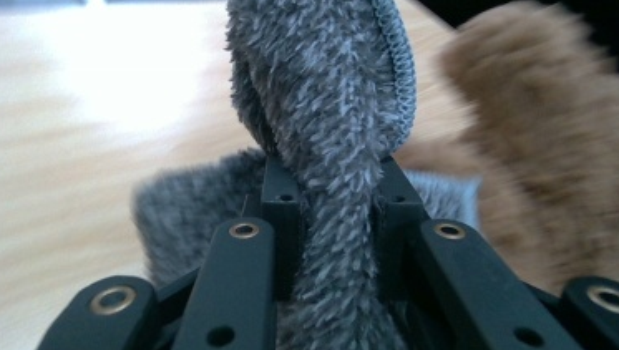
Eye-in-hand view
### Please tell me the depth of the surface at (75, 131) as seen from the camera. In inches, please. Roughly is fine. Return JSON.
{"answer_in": 10}

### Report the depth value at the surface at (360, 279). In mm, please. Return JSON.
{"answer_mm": 83}

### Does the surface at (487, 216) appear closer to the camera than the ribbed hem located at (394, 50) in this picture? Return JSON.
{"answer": false}

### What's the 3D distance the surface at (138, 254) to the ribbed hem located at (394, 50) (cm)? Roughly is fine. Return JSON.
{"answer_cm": 19}

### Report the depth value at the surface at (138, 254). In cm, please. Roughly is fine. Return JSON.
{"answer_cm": 22}

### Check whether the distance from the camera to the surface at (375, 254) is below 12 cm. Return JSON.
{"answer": true}

